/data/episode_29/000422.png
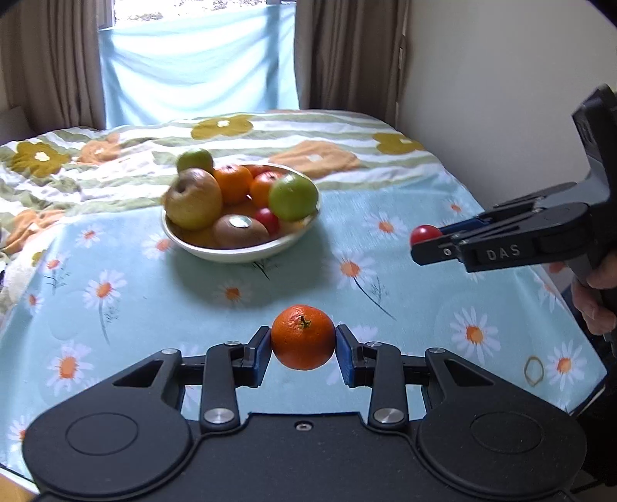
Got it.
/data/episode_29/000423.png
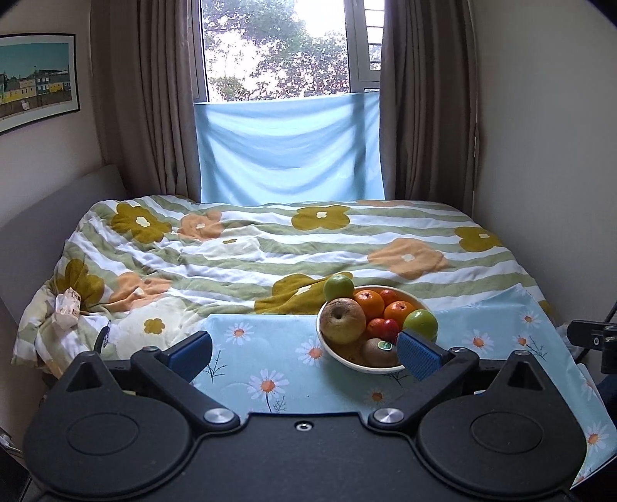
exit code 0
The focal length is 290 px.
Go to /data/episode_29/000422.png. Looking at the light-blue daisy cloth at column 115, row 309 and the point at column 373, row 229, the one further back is the point at column 373, row 229.
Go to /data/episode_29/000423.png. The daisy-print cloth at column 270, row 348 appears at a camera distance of 47.1 cm.
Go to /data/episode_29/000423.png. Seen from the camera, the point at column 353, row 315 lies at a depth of 42.3 cm.
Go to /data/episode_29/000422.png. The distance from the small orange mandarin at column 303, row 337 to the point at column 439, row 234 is 14.9 cm.
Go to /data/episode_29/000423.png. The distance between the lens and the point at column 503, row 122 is 100.5 cm.
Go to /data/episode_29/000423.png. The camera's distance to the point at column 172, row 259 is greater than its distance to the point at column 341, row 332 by 69.6 cm.
